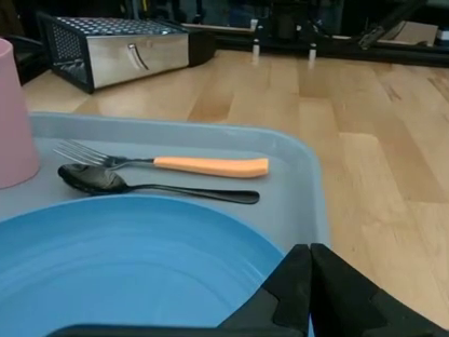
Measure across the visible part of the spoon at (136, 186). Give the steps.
Physical size ≈ 16.8 cm
Edge pixels: (59, 175), (253, 203)
Size in the image = √((253 - 59)² + (203 - 175)²) = 196 px
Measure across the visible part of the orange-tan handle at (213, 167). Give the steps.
Physical size ≈ 10.8 cm
Edge pixels: (158, 166), (268, 168)
Size in the image = √((268 - 158)² + (168 - 166)²) = 110 px
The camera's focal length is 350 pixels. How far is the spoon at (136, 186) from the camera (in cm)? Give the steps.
Depth = focal length × physical size / size in the image = 350 × 16.8 / 196 = 30.0 cm
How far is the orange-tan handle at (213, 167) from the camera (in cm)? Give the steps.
Depth = focal length × physical size / size in the image = 350 × 10.8 / 110 = 34.4 cm
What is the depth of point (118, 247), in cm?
25.0
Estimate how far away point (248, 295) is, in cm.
22.8
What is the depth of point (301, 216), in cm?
30.0
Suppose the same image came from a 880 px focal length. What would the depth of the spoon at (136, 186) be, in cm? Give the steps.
Depth = focal length × physical size / size in the image = 880 × 16.8 / 196 = 75.4 cm
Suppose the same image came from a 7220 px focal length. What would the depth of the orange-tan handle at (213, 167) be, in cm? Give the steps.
Depth = focal length × physical size / size in the image = 7220 × 10.8 / 110 = 708.9 cm
